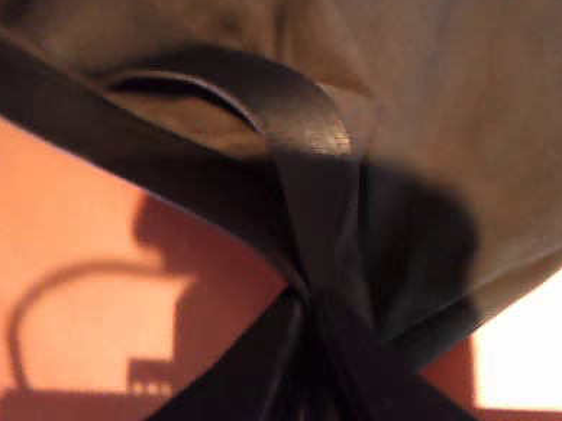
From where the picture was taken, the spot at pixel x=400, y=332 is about 173 mm away.
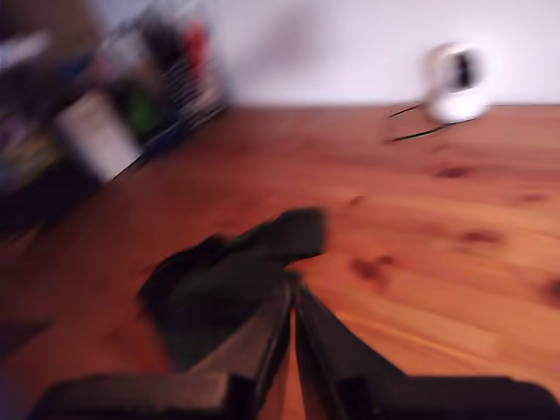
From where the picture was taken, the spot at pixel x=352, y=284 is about 467 mm away.
